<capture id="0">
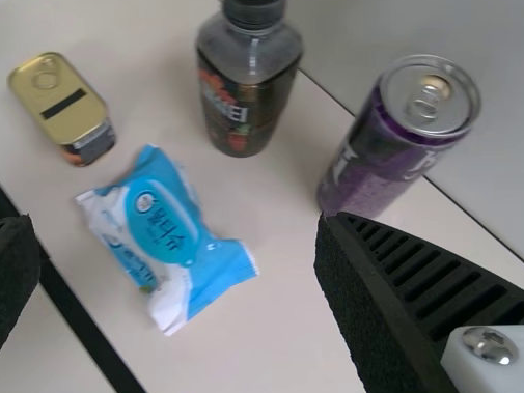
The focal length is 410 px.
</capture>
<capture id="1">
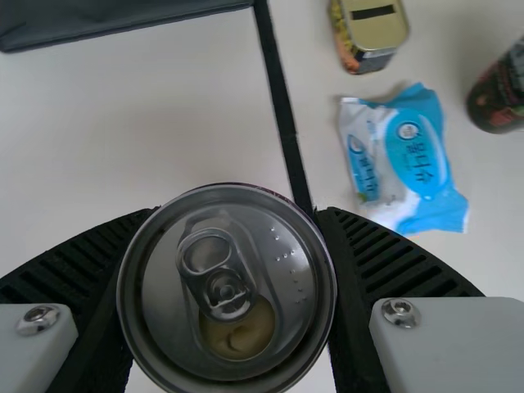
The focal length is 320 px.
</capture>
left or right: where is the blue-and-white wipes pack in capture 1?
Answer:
right
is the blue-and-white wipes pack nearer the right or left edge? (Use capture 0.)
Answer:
left
